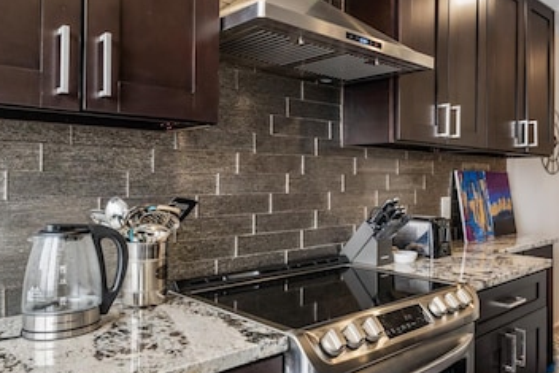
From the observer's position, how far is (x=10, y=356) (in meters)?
1.14

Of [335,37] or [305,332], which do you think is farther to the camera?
[335,37]

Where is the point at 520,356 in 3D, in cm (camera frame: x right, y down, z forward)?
(108, 76, 196)

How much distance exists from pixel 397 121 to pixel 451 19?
689 mm

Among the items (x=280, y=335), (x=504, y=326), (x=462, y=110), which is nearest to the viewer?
(x=280, y=335)

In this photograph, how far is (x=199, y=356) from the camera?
1086mm

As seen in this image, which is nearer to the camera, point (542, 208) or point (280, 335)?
point (280, 335)

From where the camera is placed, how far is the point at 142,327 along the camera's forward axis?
1299mm

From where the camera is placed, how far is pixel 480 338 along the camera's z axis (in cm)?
176

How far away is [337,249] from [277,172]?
20.3 inches

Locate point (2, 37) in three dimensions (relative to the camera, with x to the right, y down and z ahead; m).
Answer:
(-0.61, -0.34, 1.17)

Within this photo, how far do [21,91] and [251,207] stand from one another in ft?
3.17

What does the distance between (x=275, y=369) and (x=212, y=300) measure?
0.47 m

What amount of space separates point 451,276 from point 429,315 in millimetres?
392

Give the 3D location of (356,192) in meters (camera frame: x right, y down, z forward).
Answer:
(0.40, 0.03, 2.36)

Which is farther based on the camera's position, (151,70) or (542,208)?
(542,208)

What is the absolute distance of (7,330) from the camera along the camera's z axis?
134 centimetres

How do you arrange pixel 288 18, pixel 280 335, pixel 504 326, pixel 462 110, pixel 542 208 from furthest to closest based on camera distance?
1. pixel 542 208
2. pixel 462 110
3. pixel 504 326
4. pixel 288 18
5. pixel 280 335

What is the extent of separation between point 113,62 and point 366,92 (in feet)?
4.01

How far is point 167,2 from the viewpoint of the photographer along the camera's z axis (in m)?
1.39

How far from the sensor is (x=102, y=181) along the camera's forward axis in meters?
1.63

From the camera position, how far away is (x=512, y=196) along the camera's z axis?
329cm

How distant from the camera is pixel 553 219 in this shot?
145 inches
